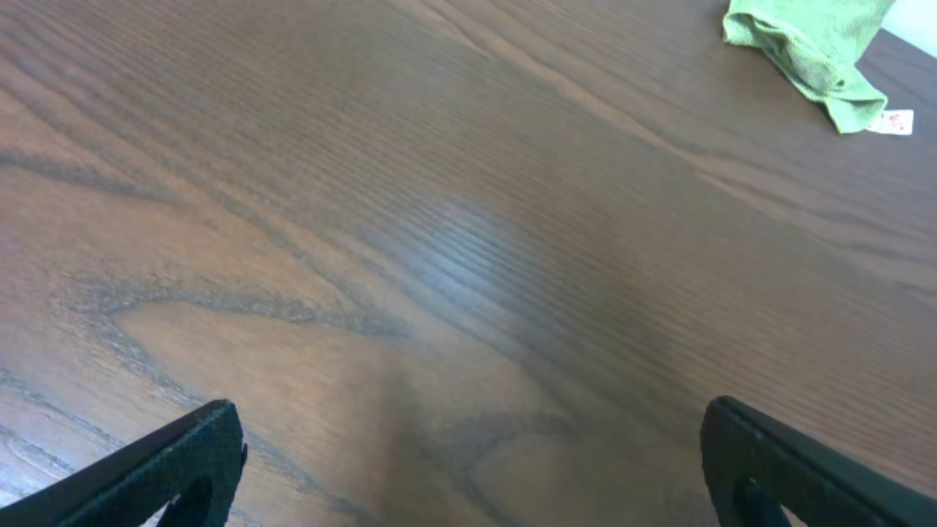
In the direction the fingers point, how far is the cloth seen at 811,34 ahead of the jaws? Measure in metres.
0.321 metres
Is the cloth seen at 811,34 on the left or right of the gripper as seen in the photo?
right
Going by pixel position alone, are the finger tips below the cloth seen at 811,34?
yes
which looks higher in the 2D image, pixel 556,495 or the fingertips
the fingertips
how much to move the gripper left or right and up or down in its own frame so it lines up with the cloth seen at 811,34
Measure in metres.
right 0.258 metres, up 0.080 metres
